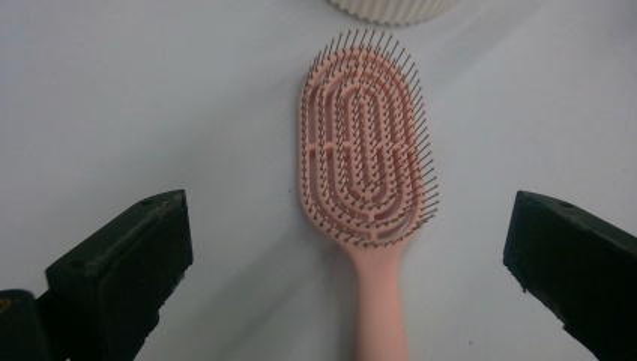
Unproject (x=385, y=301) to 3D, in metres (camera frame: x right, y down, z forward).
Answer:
(0.032, 0.057, 0.155)

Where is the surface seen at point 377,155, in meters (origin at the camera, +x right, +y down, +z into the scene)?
(0.034, -0.015, 0.190)

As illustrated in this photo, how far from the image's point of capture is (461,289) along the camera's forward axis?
0.18 meters

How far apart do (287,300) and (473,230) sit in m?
0.12

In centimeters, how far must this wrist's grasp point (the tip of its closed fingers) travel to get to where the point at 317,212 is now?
6.4

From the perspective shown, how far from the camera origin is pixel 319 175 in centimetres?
18.2

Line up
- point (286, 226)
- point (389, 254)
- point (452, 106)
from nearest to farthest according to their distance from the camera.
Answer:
point (389, 254)
point (286, 226)
point (452, 106)

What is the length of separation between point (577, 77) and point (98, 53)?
12.99 inches

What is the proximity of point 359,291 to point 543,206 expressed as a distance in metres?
0.10

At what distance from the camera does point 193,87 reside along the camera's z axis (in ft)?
0.67

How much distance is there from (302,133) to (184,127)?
7.2cm

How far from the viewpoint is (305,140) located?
19.2 cm

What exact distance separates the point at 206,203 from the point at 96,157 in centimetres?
6.9

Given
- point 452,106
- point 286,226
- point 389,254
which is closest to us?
point 389,254

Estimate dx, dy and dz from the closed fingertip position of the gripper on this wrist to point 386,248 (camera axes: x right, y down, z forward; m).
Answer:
(0.024, 0.027, 0.050)

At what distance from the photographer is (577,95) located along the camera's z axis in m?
0.23

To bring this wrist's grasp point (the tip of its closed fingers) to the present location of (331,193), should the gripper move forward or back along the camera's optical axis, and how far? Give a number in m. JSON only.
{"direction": "forward", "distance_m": 0.067}

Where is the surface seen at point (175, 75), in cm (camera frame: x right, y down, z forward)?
(-9.1, -6.6, 20.5)

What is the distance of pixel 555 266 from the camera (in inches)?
2.96

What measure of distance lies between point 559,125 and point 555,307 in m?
0.20

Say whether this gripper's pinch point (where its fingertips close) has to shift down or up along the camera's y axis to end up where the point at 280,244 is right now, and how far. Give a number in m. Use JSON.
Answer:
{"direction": "down", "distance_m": 0.028}

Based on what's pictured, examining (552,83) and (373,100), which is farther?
(552,83)

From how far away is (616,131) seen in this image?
225 millimetres

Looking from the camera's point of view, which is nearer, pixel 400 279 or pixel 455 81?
pixel 400 279

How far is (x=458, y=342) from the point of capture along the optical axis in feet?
0.57

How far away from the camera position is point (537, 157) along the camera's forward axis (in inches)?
8.39
